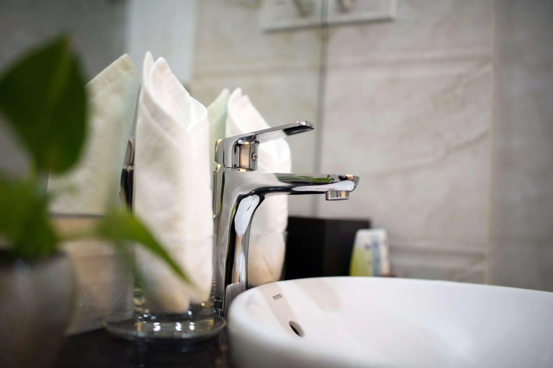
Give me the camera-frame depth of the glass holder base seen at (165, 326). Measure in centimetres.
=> 58.1 cm
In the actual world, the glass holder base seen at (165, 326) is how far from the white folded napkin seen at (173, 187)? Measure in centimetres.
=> 12.9 cm
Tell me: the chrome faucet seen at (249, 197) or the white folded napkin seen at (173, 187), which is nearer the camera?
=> the white folded napkin
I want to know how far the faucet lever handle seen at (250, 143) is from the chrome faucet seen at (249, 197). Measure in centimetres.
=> 6.3 cm
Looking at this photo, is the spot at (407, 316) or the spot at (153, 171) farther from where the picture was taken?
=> the spot at (407, 316)
